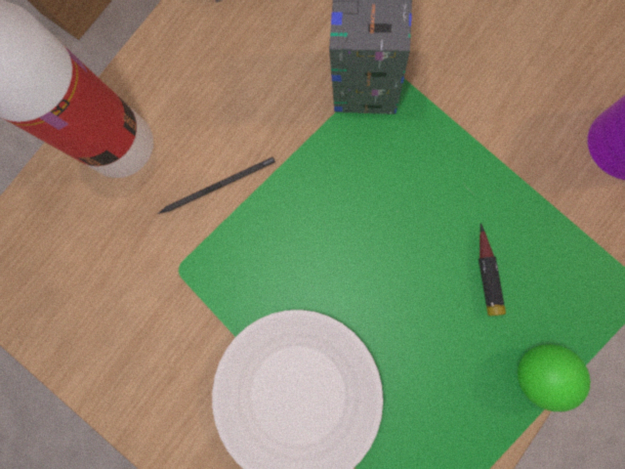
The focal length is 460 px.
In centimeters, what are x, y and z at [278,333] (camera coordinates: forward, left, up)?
(44.4, 3.3, -9.6)

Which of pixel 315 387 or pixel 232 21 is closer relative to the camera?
pixel 315 387

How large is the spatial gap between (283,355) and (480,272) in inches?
8.16

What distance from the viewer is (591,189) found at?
45.6 cm

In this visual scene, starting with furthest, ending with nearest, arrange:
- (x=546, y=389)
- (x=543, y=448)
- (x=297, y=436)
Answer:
(x=543, y=448)
(x=297, y=436)
(x=546, y=389)

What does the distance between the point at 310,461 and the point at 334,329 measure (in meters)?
0.12

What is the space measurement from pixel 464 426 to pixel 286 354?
0.18m

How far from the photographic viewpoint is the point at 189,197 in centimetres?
48.2

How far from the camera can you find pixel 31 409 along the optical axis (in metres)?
1.34

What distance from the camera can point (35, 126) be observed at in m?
0.36

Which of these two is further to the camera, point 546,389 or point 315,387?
point 315,387

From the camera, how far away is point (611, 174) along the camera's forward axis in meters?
0.45

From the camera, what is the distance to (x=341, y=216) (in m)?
0.47

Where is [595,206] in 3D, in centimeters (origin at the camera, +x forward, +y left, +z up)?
(45.3, -28.0, 2.8)

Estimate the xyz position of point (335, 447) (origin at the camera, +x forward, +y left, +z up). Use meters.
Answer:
(0.423, -0.021, -0.197)

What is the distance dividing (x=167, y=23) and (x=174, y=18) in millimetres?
10

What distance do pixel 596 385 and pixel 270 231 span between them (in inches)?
46.10

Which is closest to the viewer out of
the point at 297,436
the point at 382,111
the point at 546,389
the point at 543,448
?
the point at 546,389

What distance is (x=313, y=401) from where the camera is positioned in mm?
438

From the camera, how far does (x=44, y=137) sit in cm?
38.5

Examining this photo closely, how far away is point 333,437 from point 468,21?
452 millimetres

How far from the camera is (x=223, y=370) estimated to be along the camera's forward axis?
0.44 meters

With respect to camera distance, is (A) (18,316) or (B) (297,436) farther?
(A) (18,316)
